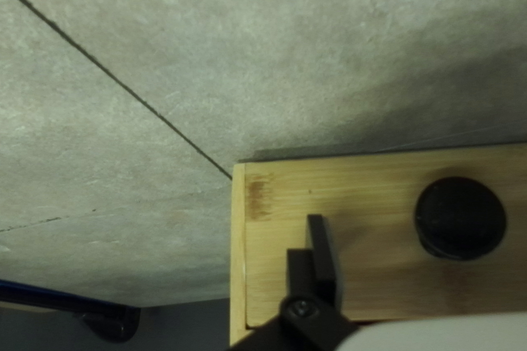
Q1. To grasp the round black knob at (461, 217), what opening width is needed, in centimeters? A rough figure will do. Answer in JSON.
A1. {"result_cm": 3}

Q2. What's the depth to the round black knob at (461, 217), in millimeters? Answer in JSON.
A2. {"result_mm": 162}

